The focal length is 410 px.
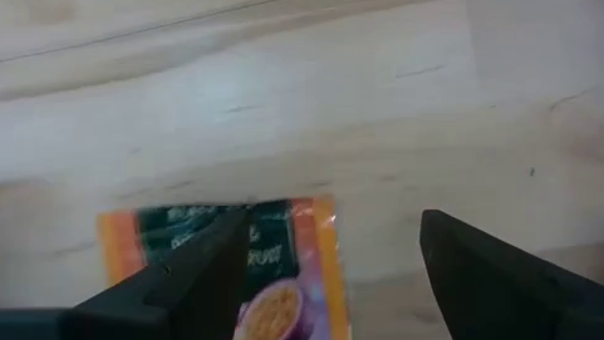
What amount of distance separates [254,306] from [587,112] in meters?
0.107

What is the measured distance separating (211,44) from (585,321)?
0.345 feet

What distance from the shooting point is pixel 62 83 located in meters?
0.118

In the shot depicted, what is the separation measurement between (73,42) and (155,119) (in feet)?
0.111

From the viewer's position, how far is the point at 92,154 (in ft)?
0.387

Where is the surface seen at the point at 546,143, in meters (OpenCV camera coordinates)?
(0.069, -0.007, 0.114)

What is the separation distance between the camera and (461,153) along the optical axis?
0.115 meters

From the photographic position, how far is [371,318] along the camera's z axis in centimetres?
11.7

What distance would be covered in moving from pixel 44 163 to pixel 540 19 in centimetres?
14.9

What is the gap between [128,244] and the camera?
117mm

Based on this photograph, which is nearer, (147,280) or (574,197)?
(147,280)

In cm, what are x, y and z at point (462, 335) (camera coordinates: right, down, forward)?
(3.4, 3.5, 8.8)

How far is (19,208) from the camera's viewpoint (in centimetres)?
11.9

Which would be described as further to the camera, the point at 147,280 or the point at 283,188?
the point at 283,188

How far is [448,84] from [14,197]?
0.428 ft

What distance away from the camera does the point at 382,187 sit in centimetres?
11.6

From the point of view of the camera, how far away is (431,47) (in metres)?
0.115

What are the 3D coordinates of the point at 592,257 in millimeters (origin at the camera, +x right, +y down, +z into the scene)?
(81, 24, 115)

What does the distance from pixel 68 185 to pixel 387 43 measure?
10.1cm

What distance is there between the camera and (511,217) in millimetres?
115
